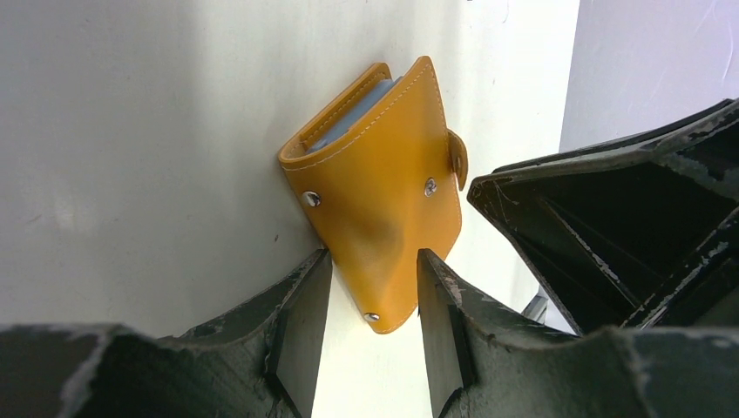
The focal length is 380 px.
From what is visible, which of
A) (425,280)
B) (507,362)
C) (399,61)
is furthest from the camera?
(399,61)

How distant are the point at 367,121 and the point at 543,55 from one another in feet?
1.027

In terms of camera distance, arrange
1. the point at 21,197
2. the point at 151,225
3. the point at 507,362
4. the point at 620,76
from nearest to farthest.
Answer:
the point at 507,362
the point at 21,197
the point at 151,225
the point at 620,76

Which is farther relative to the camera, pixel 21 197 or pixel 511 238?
pixel 511 238

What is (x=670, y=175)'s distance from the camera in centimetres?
9.5

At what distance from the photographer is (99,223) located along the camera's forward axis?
8.6 centimetres

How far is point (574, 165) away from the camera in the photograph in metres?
0.117

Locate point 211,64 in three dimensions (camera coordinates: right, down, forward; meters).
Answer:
(-0.045, -0.040, 0.102)

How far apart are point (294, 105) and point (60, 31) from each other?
0.206 ft

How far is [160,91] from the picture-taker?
0.303ft

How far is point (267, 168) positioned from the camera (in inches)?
4.81

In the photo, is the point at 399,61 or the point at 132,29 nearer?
the point at 132,29

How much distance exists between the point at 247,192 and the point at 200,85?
1.32 inches

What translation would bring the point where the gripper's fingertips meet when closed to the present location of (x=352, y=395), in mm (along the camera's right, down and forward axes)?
(-9, 73, 36)

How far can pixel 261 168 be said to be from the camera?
4.74 inches

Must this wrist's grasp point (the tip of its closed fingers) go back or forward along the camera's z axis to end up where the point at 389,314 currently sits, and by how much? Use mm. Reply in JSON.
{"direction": "forward", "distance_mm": 21}

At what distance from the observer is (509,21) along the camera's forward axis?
275 millimetres

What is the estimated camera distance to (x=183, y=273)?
4.12 inches

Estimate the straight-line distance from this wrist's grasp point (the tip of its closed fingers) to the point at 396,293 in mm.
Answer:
30

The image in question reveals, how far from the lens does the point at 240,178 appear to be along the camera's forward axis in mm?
115

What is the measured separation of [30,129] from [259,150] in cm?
5.5

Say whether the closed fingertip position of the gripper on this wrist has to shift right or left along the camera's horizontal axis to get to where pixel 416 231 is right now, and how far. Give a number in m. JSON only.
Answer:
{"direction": "right", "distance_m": 0.020}

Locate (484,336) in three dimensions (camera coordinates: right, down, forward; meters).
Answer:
(0.019, 0.022, 0.066)

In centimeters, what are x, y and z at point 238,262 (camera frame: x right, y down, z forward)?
(-4.4, 1.7, 11.9)

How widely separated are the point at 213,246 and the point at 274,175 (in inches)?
1.19

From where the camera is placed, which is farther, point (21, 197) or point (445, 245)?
point (445, 245)

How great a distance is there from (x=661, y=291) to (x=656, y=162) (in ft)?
0.112
